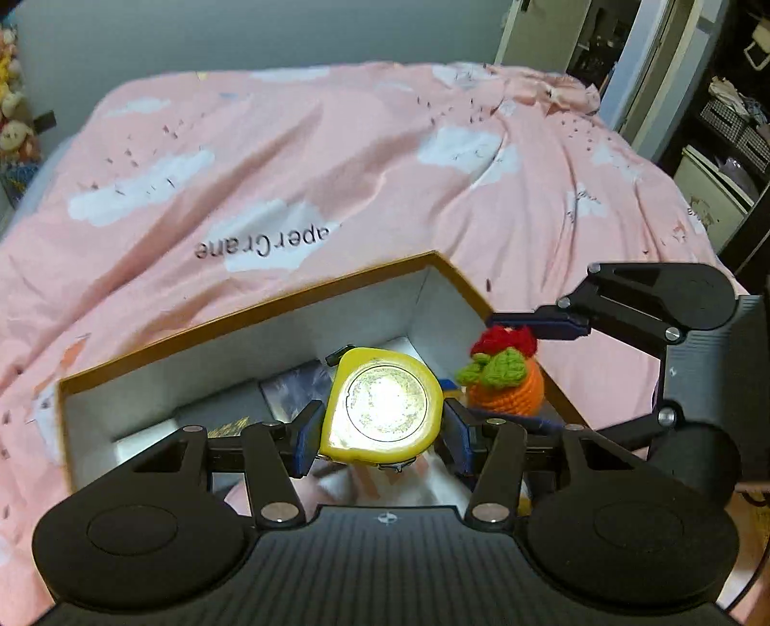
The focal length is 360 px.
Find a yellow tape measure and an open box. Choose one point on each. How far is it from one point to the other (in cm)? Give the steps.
Yellow tape measure: at (382, 410), depth ≈ 13.7 cm
Open box: at (252, 313), depth ≈ 22.0 cm
Difference in the image plane ≈ 9.3 cm
Depth difference = 22.0 − 13.7 = 8.3 cm
Total distance = √(difference in the image plane² + depth difference²) = √(9.3² + 8.3²) = 12.5 cm
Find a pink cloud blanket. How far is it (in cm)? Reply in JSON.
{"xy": [288, 159], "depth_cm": 39.7}
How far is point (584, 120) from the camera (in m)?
0.84
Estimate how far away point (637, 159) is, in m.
0.77
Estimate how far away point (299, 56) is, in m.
1.30
